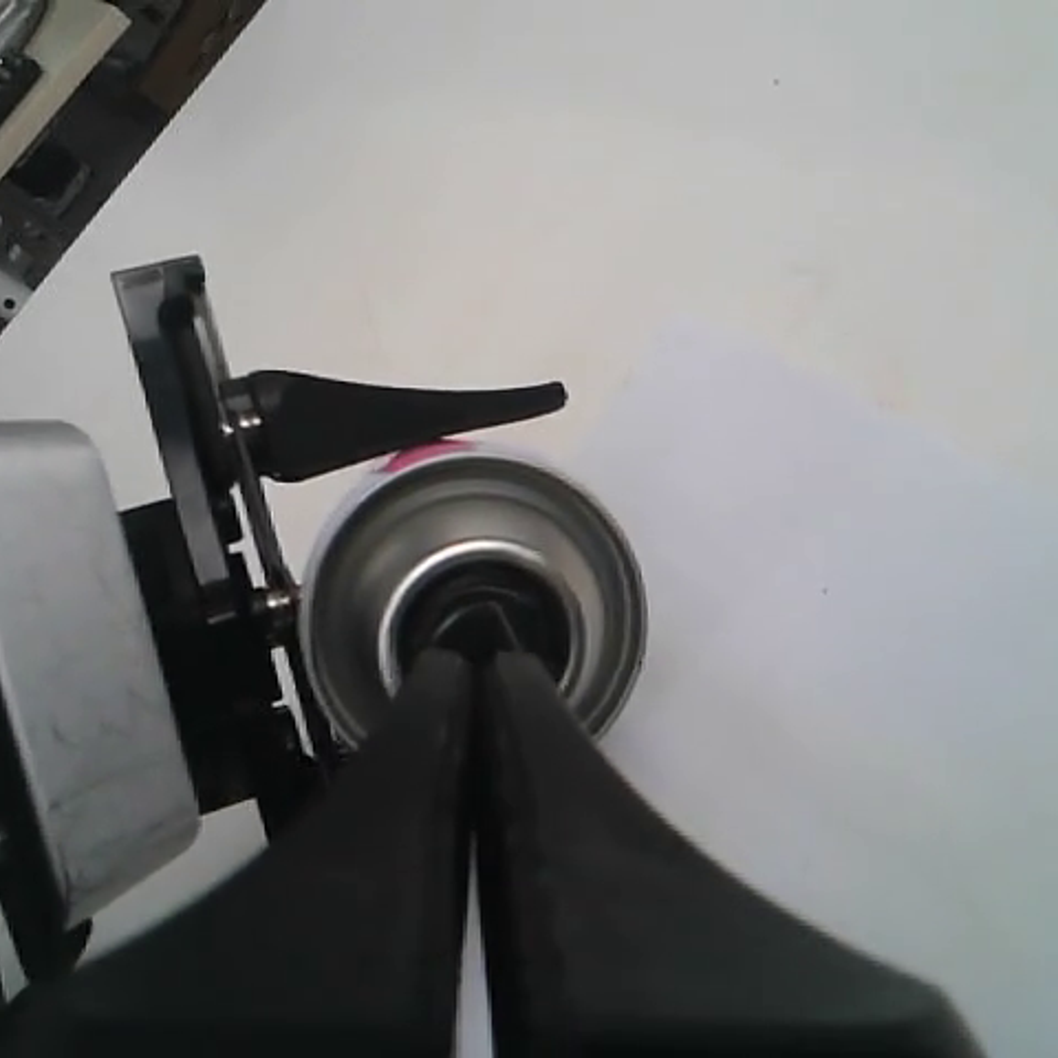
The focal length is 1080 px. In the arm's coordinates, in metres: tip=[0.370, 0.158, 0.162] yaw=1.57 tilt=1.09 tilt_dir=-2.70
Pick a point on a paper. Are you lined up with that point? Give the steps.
Paper: pixel (895, 710)
Spot straight below the gripper: (968, 994)
Error right in the picture ≈ -0.002 m
Error up in the picture ≈ 0.066 m
Picture right, in the arm's axes = (cos(yaw), sin(yaw)) = (cos(1.57), sin(1.57)) = (0.001, 1.000)
Picture up, in the arm's axes = (-sin(yaw), cos(yaw)) = (-1.000, 0.001)
Move = error right × picture right + error up × picture up = -0.002 × (0.001, 1.000) + 0.066 × (-1.000, 0.001) = (-0.066, -0.002) m
Target = tip + move = (0.370, 0.158) + (-0.066, -0.002) = (0.304, 0.156) m
Length of the move = √((-0.066)² + (-0.002)²) = 0.066 m
Lined up (within 0.02 m)? 0.066 ≥ 0.02, so no
